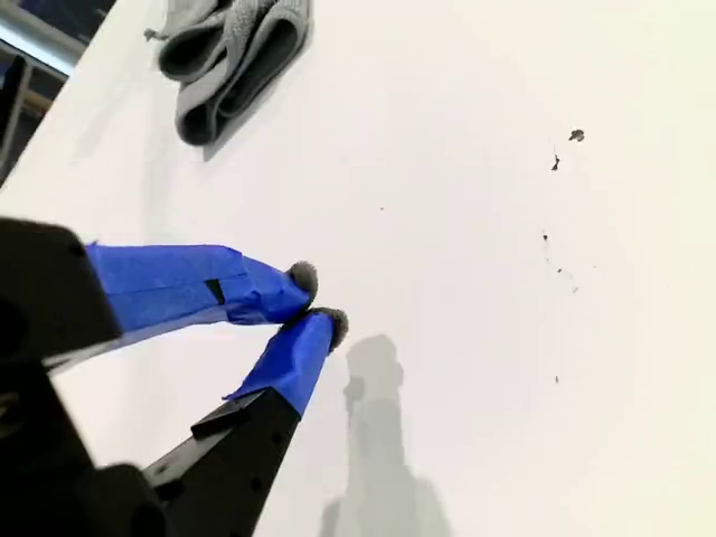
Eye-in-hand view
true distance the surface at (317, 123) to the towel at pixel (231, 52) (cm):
8.3
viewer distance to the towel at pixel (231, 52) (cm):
26.1
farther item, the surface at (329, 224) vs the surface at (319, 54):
surface at (319, 54)
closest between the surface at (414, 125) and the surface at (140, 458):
surface at (414, 125)
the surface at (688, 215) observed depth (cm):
10.8
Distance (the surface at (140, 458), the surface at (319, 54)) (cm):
19.9
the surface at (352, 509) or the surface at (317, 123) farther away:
surface at (317, 123)
